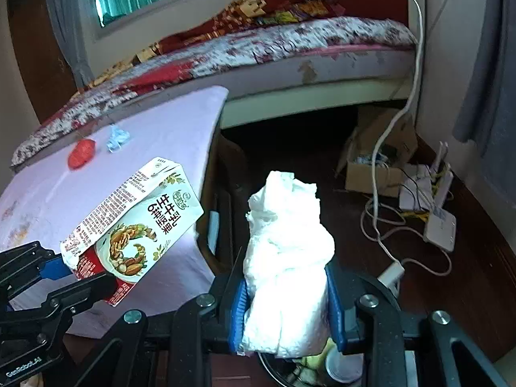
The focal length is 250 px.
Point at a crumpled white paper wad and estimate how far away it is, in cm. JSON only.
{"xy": [286, 258], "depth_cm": 9.2}
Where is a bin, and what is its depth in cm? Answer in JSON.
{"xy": [314, 374], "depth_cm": 40.6}
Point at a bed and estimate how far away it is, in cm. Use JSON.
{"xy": [282, 47], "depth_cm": 67.6}
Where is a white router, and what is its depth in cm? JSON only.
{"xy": [438, 219], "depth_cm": 67.1}
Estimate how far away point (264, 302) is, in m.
0.083
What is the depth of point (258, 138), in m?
1.236
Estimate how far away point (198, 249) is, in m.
0.264
